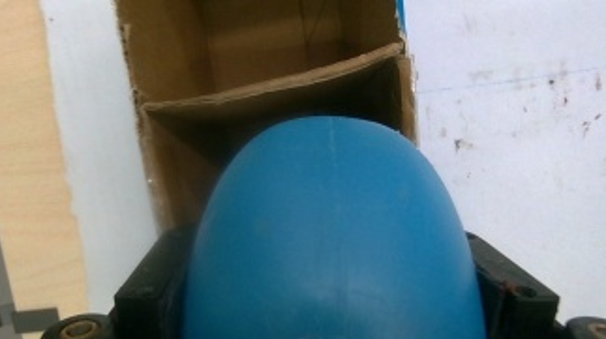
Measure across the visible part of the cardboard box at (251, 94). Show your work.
Actual span ≈ 9.8 cm
Endpoints: (140, 114), (410, 67)
Span in the image = √((410 - 140)² + (114 - 67)²) = 274 px
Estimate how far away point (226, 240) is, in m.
0.077
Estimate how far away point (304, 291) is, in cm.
6.7
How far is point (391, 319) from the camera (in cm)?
6.6
